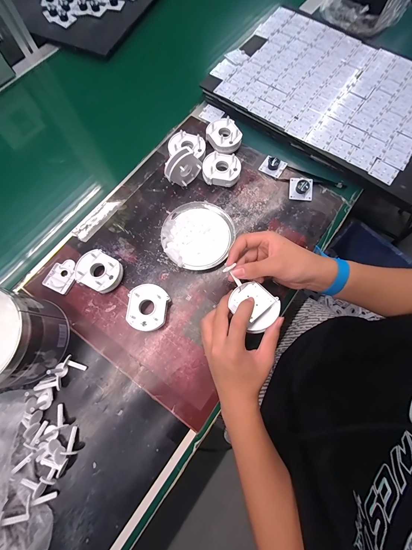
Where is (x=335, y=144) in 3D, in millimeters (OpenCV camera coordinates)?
(249, -250, 448)

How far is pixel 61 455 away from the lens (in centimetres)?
31.2

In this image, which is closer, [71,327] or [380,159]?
[71,327]

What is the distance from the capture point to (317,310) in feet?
1.838

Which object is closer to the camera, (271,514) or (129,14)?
(271,514)

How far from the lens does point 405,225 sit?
1010mm

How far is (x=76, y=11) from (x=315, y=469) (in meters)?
1.086

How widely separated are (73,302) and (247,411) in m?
0.317

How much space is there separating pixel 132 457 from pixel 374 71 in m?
0.863

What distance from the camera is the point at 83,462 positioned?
1.069ft

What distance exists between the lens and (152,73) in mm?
818

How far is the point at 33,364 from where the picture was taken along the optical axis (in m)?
0.326

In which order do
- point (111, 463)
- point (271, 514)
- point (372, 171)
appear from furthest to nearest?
point (372, 171), point (111, 463), point (271, 514)

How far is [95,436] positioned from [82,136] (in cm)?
92.6

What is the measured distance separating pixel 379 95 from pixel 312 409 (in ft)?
2.063

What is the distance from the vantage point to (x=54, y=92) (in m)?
0.680

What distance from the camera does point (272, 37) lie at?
21.46 inches

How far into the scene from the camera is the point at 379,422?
26.6cm

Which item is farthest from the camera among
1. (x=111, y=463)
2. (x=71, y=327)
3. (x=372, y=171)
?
(x=372, y=171)

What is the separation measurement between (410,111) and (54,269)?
0.754 metres

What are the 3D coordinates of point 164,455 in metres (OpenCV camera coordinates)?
(-0.059, 0.252, 0.325)

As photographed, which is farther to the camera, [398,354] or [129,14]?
[129,14]

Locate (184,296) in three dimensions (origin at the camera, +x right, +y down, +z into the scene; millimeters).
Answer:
(-37, 35, 391)
